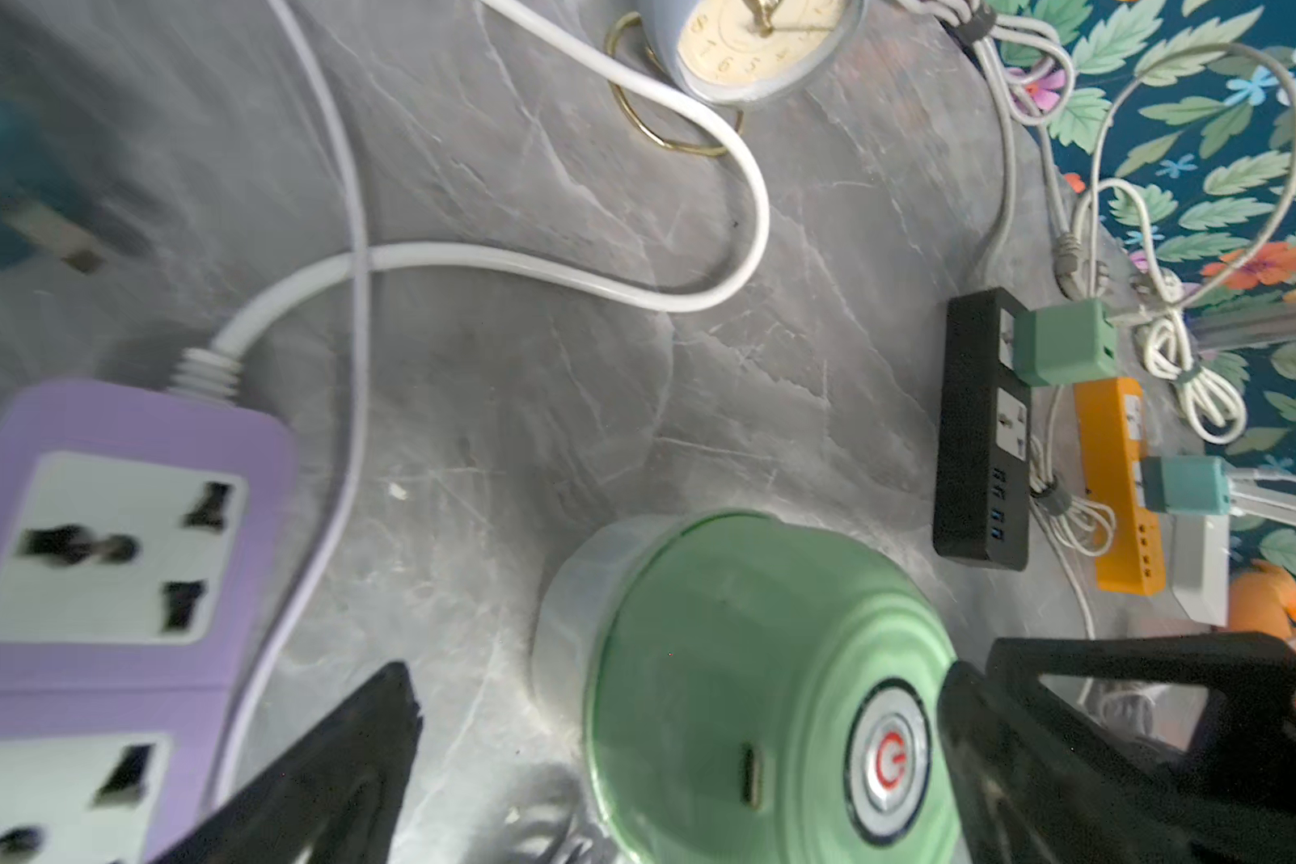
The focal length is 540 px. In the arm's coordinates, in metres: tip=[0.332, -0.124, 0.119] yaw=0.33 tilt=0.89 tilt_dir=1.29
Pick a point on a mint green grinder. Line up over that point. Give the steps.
Mint green grinder: at (759, 693)
Spot straight below the gripper: (503, 609)
Offset right in the image ≈ 0.018 m
Offset up in the image ≈ -0.004 m
Image right, in the arm's axes = (cos(yaw), sin(yaw)) = (cos(0.33), sin(0.33)) = (0.946, 0.324)
Image up, in the arm's axes = (-sin(yaw), cos(yaw)) = (-0.324, 0.946)
Move = offset right * image right + offset up * image up = 0.018 * (0.946, 0.324) + (-0.004) * (-0.324, 0.946) = (0.018, 0.002) m
Target = tip + move = (0.332, -0.124) + (0.018, 0.002) = (0.350, -0.122) m
Length of the move = sqrt(0.018^2 + 0.002^2) = 0.018 m
Lined up before the move (within 0.02 m)? 0.018 < 0.02, so yes
